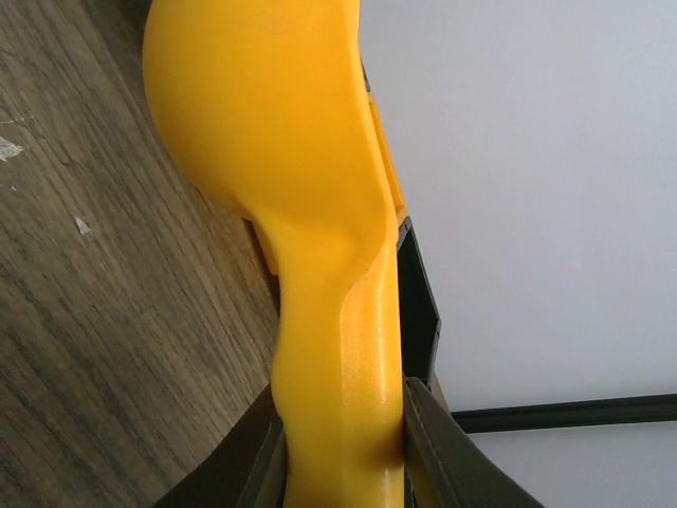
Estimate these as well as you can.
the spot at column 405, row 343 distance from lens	40.5cm
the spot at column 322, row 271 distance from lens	7.8cm
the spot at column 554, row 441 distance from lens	69.1cm
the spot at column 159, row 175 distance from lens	21.9cm
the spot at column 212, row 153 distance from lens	8.0cm
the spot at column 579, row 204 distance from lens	56.6cm
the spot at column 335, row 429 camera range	7.2cm
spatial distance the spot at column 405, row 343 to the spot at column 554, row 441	47.5cm
